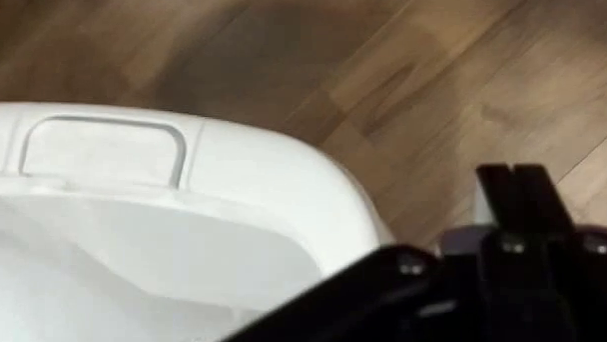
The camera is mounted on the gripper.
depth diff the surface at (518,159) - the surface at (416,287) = 80.3 centimetres
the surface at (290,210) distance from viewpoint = 37.7 centimetres
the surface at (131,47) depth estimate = 104.0 centimetres
